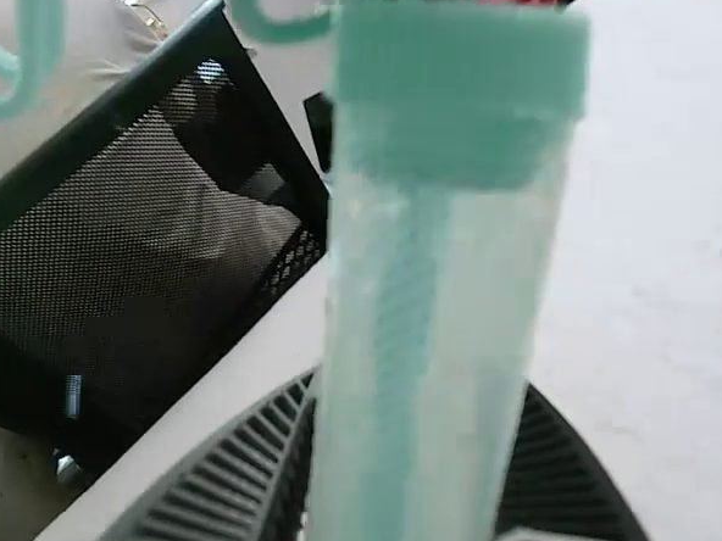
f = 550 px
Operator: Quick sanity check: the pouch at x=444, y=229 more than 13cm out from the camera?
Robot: No
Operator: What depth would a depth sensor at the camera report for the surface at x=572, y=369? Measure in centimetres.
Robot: 24.4cm
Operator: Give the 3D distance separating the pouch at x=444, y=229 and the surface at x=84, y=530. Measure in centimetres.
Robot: 40.1cm
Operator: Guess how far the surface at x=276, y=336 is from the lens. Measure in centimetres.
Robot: 40.2cm
